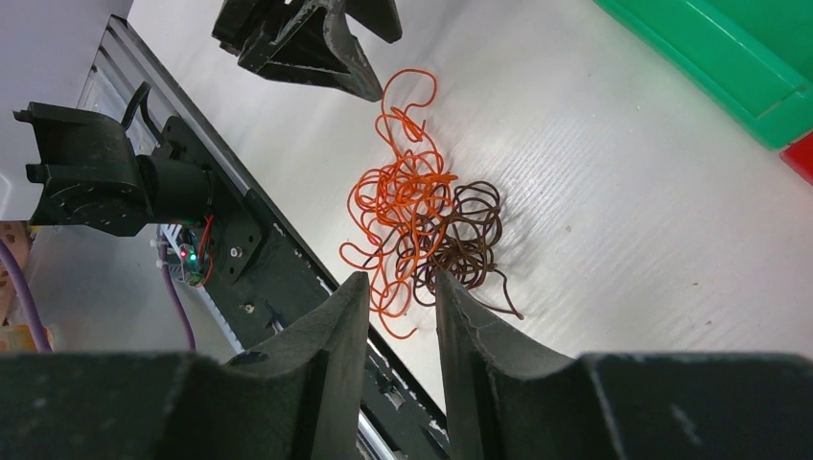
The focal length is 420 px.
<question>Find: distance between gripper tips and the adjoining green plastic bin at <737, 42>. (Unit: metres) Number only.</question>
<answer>0.175</answer>
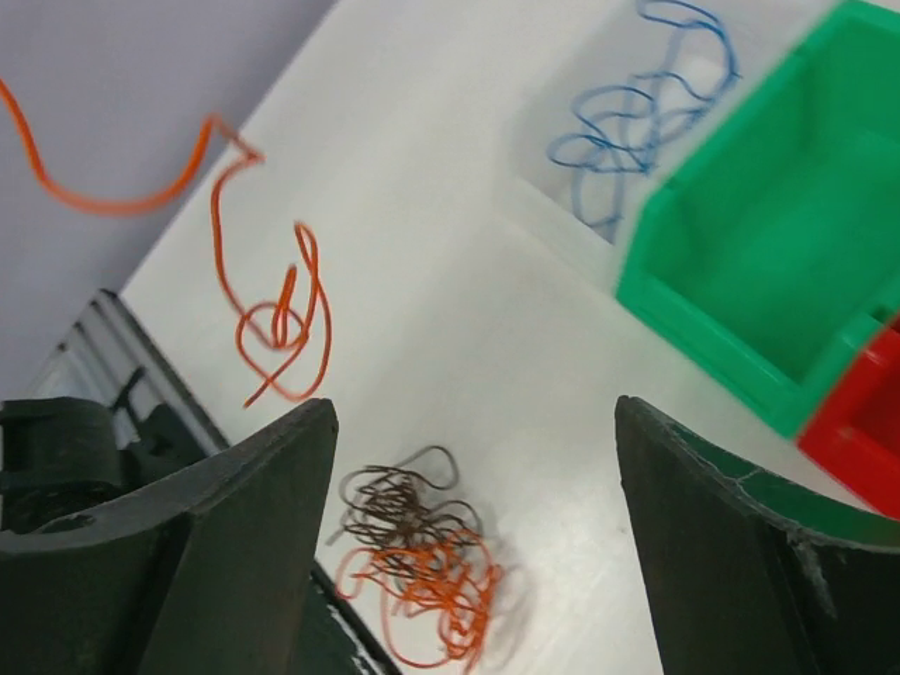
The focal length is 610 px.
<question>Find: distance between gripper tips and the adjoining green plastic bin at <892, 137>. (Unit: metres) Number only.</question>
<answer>0.318</answer>
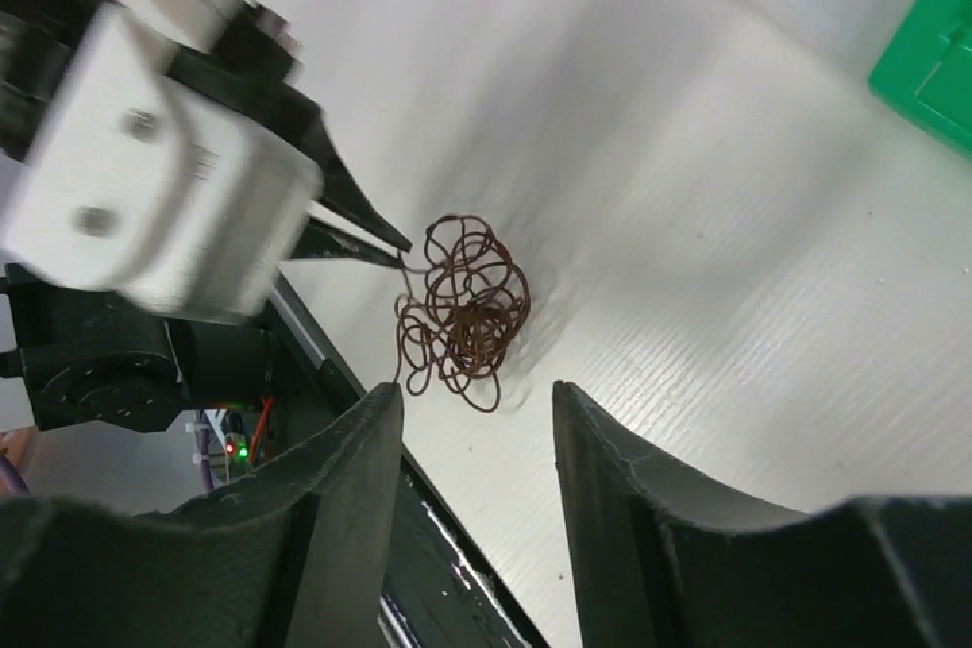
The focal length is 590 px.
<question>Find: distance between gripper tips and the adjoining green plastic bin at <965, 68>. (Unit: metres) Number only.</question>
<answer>0.164</answer>
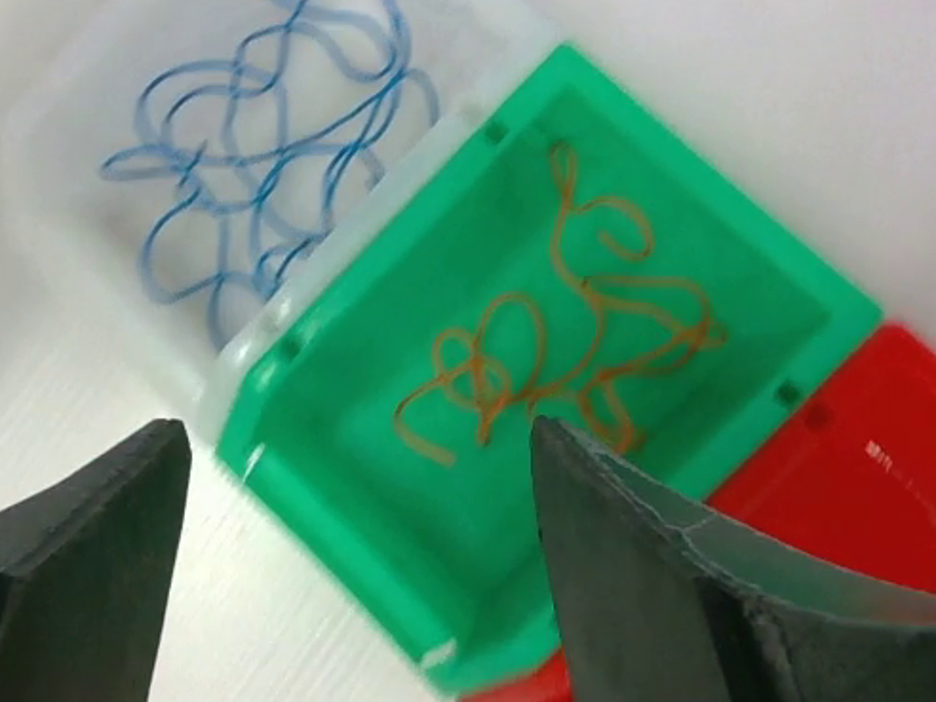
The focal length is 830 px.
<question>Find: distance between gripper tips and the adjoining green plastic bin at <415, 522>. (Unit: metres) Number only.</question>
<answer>0.175</answer>
